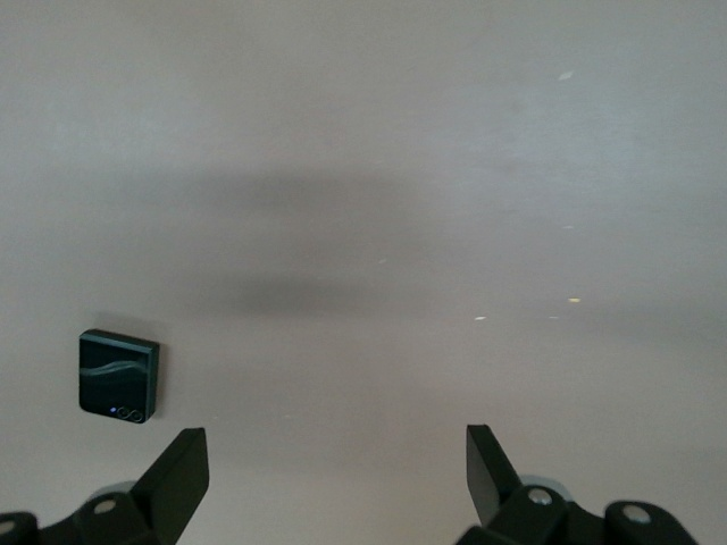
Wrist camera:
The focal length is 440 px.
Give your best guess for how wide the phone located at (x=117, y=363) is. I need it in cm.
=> About 7.4 centimeters
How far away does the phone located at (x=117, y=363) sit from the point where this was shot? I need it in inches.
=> About 16.1 inches
